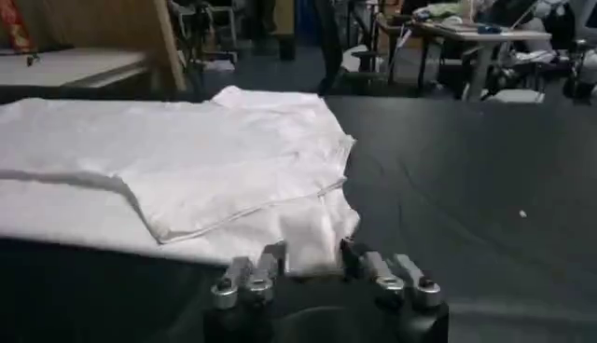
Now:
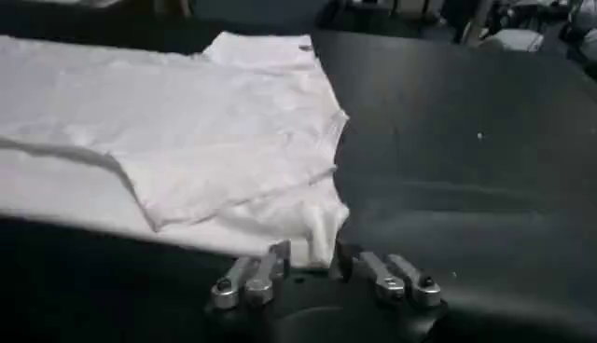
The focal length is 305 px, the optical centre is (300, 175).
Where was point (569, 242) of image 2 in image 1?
out of view
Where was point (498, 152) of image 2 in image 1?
[562, 237]
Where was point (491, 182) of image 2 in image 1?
[571, 294]
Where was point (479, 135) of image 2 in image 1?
[524, 211]
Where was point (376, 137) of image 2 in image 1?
[373, 223]
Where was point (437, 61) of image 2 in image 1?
[443, 118]
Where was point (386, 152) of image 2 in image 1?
[389, 247]
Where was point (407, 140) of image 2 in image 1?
[419, 225]
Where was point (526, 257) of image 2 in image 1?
out of view
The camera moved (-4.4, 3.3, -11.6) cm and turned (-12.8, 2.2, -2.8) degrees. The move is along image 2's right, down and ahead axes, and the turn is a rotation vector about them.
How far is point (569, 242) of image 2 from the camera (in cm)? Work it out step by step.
In image 1: out of view, so can't triangulate
Depth by eye ≈ 27.9 cm
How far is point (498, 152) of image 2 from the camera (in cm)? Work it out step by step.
In image 1: (562, 237)
Lens distortion: small
Corrected for the turn = (562, 237) rotated by (12.8, -2.2, 2.8) degrees = (535, 179)
Disparity in x = 535 − 498 = 37 px
Pixels from centre = 535 − 300 = 235 px
Depth = (focal length × move right − pixels from centre × move ahead) / disparity = (305 × (-4.4) − 235 × (-11.6)) / 37 = (-1342 − (-2726)) / 37 = 1384 / 37 = 37.4 cm
